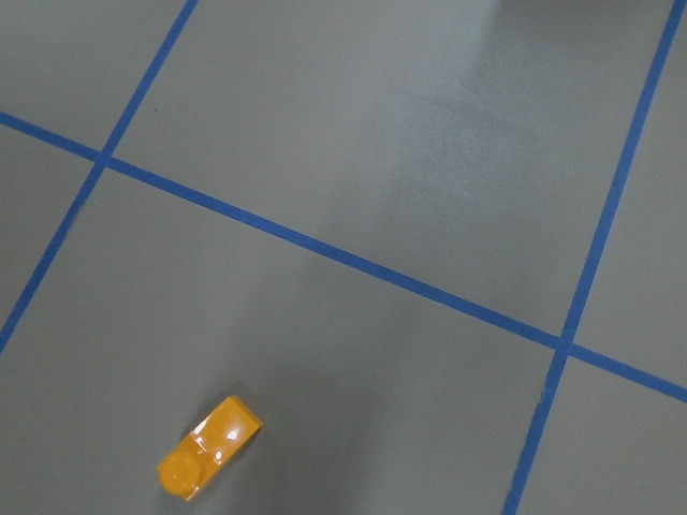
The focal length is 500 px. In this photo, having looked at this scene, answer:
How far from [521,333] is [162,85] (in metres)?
0.362

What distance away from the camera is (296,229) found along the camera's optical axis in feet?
1.315

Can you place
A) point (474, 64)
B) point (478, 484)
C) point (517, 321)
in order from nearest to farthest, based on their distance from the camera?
point (478, 484)
point (517, 321)
point (474, 64)

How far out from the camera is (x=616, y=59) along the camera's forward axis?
426mm

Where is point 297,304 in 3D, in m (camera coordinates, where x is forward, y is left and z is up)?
(0.388, 0.037, -0.038)

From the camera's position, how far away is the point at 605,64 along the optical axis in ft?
1.394

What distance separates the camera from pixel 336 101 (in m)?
0.423

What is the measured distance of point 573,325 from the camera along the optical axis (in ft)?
1.248

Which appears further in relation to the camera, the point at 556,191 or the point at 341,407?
the point at 556,191

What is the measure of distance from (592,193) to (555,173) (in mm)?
33

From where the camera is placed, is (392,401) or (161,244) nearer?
(392,401)

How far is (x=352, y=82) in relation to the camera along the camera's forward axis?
426 millimetres

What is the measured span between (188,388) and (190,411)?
0.017 metres

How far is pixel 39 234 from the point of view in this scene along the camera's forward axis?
0.404 metres

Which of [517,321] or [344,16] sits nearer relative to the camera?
[517,321]

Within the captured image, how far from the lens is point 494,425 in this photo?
1.203 feet

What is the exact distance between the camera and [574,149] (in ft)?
1.344

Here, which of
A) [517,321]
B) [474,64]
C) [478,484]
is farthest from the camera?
[474,64]

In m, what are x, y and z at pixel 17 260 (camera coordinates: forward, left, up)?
(0.400, 0.264, -0.003)

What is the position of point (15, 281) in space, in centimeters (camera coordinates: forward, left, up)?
(39.7, 26.4, -2.1)

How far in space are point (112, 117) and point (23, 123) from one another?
0.255 ft

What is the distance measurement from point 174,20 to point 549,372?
433mm

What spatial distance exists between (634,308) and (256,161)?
32.2 centimetres
